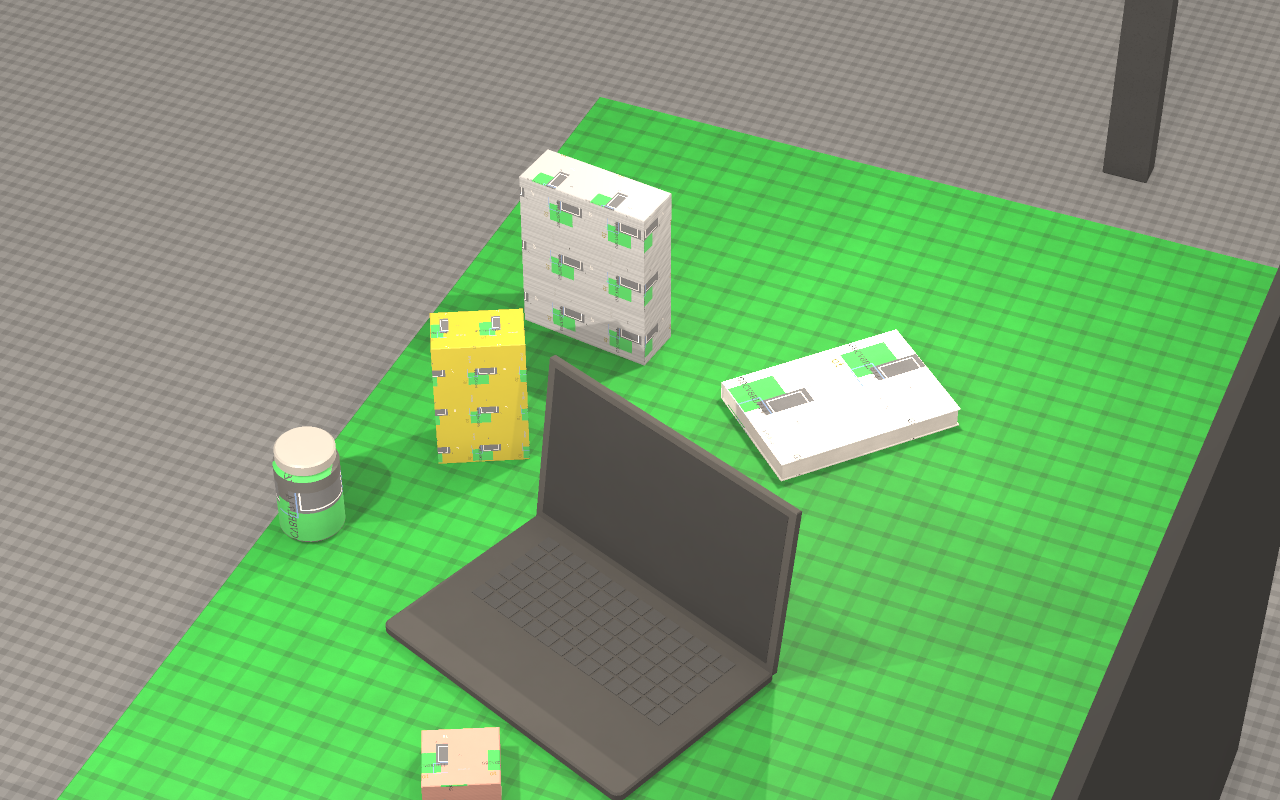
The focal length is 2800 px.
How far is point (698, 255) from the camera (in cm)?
328.4
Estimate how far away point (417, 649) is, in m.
2.795
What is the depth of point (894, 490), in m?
2.982
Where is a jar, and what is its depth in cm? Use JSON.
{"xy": [308, 484], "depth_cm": 286.4}
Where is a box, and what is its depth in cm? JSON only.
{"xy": [461, 764], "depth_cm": 265.9}
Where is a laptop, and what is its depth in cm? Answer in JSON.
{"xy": [617, 594], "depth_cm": 284.9}
